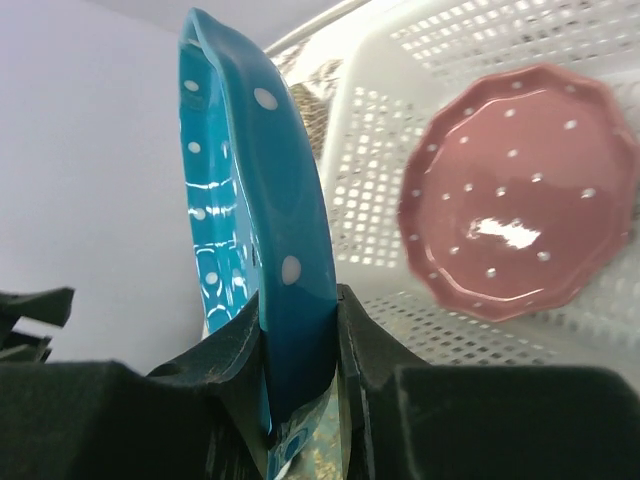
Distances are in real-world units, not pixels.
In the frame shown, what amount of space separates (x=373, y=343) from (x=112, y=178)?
2.977 feet

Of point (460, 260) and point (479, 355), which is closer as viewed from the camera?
point (479, 355)

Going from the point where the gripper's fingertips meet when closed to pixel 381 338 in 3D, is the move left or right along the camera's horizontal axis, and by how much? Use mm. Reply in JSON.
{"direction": "right", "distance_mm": 20}

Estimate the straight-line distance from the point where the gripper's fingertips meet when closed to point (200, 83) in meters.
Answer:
0.129

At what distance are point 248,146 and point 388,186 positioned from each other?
0.300m

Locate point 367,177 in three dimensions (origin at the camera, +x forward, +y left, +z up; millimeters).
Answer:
(376, -43, 62)

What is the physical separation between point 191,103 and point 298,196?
0.479 feet

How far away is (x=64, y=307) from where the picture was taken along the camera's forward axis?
486 millimetres

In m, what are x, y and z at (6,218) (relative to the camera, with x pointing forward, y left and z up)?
(0.767, 0.626, 0.047)

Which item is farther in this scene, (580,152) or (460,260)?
(460,260)

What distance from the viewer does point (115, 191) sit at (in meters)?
0.856

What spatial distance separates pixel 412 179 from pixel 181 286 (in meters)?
0.753

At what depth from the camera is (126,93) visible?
0.831 m

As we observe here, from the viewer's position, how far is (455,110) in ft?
1.141

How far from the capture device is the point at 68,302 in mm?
486

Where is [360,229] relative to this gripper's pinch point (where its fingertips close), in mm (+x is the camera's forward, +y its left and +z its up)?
(233, -43, 32)

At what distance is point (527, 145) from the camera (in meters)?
0.293

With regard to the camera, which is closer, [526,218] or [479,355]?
[479,355]

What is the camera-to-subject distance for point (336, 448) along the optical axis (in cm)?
46.2

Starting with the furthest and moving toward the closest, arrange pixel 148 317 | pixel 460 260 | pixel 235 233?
pixel 148 317, pixel 460 260, pixel 235 233

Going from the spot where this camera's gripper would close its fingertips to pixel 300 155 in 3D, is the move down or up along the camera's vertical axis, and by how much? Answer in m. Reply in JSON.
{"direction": "up", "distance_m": 0.043}

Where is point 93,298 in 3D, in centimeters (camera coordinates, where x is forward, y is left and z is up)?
(87.5, 51.5, -12.7)

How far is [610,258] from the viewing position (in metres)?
0.235

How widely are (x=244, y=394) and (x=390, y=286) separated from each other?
31.9 cm

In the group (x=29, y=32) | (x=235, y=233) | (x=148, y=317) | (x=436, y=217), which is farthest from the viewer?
(x=148, y=317)

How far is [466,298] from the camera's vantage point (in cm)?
32.0

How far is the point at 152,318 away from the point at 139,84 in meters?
0.538
